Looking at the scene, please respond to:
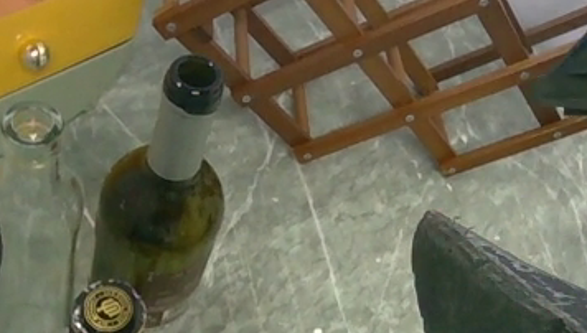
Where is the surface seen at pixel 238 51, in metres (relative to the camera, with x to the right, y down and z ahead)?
(-0.051, -0.104, 0.642)

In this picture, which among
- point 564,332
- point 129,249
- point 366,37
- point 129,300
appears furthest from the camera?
point 366,37

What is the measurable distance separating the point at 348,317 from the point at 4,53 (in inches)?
13.86

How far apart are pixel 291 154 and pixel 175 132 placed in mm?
364

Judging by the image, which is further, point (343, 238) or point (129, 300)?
point (343, 238)

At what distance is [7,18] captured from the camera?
47.3 centimetres

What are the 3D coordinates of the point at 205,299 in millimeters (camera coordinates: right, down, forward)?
(-74, 109, 588)

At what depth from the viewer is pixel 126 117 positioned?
674 millimetres

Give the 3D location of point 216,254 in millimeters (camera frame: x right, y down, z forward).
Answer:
(-67, 76, 616)

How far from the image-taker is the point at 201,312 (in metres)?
0.581

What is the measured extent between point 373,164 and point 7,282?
412 millimetres

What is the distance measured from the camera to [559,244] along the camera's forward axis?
73.6cm

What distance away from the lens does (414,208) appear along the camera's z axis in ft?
2.331

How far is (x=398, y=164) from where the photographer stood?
0.737 metres

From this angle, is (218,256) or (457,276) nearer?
(457,276)

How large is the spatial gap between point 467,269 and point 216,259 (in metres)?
0.510

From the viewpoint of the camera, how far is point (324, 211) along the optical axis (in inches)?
26.57

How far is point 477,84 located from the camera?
2.101 ft

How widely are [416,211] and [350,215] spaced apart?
7.0 cm

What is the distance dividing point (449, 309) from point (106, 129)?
57.2 centimetres

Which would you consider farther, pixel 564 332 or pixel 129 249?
pixel 129 249

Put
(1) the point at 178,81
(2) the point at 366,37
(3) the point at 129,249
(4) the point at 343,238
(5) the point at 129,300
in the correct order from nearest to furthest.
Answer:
(5) the point at 129,300 < (1) the point at 178,81 < (3) the point at 129,249 < (2) the point at 366,37 < (4) the point at 343,238

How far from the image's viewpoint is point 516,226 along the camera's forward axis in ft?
2.404
